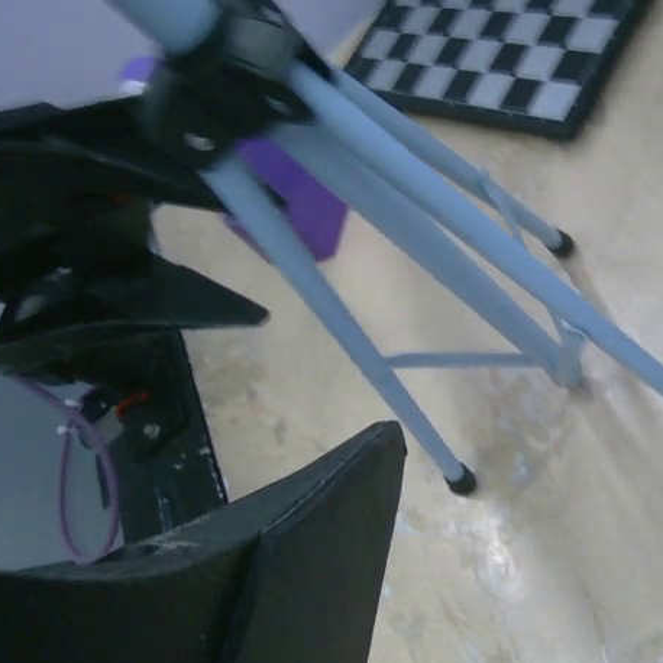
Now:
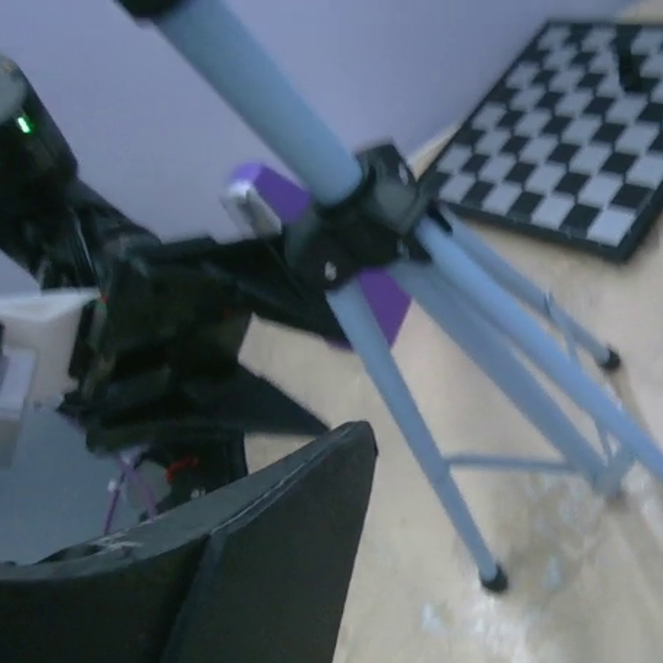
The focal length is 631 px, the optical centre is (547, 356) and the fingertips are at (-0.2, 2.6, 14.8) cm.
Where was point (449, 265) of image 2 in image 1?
[340, 123]
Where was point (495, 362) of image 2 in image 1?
[423, 242]
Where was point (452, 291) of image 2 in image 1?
[356, 162]
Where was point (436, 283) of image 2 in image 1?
[337, 153]
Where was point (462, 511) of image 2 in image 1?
[415, 414]
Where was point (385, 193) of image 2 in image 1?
[247, 35]
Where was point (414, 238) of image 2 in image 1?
[289, 87]
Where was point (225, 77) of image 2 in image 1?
out of view
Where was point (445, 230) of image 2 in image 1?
[328, 80]
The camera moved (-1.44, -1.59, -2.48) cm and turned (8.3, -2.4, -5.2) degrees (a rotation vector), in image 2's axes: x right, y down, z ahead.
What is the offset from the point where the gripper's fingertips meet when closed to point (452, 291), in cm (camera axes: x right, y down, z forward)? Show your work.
In image 1: (356, 162)
Lens distortion: small
Corrected for the turn = (356, 162) rotated by (-8.3, 2.4, 5.2) degrees = (404, 245)
Parallax in x = 404 - 452 = -48 px
Pixels from centre = 404 - 547 = -143 px
Depth = (focal length * move right - pixels from centre * move ahead) / parallax = (631 * (-1.44) - (-143) * (-2.48)) / (-48) = (-908.64 - 354.64) / (-48) = -1263.28 / (-48) = 26.3 cm
Right of the camera = (x - centre x) * depth / focal length = (452 - 547) * 26.3 / 631 = -4.0 cm
Down from the camera = (y - centre y) * depth / focal length = (291 - 356) * 26.3 / 631 = -2.7 cm
From the fingertips = (right, down, depth) - fingertips = (-4.0, -2.7, 26.3) - (-0.2, 2.6, 14.8) = (-3.8, -5.3, 11.5) cm
If I closed now, would that point be between the fingertips? no
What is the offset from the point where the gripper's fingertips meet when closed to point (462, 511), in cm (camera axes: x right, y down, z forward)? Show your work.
In image 1: (415, 414)
Lens distortion: small
Corrected for the turn = (415, 414) rotated by (-8.3, 2.4, 5.2) degrees = (431, 496)
Parallax in x = 431 - 462 = -31 px
Pixels from centre = 431 - 547 = -116 px
Depth = (focal length * move right - pixels from centre * move ahead) / parallax = (631 * (-1.44) - (-116) * (-2.48)) / (-31) = (-908.64 - 287.68) / (-31) = -1196.32 / (-31) = 38.6 cm
Right of the camera = (x - centre x) * depth / focal length = (462 - 547) * 38.6 / 631 = -5.2 cm
Down from the camera = (y - centre y) * depth / focal length = (511 - 356) * 38.6 / 631 = 9.5 cm
From the fingertips = (right, down, depth) - fingertips = (-5.2, 9.5, 38.6) - (-0.2, 2.6, 14.8) = (-5.0, 6.9, 23.8) cm
If I closed now, would that point be between the fingertips? no
